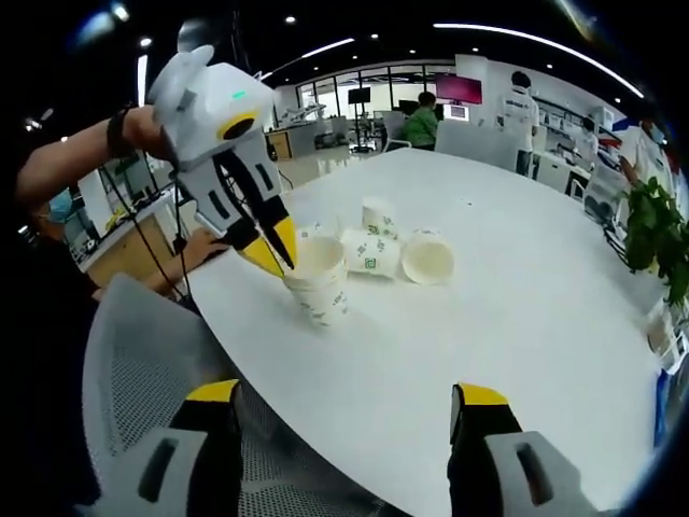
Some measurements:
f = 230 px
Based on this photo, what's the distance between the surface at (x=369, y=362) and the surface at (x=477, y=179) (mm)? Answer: 758 mm
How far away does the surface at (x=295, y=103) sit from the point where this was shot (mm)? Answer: 4518 mm
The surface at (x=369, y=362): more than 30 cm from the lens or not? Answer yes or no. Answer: No
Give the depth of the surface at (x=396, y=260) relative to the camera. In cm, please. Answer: 30.5 cm
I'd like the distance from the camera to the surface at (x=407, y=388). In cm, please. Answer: 21.2 cm
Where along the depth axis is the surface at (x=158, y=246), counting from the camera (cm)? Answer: 133.6 cm
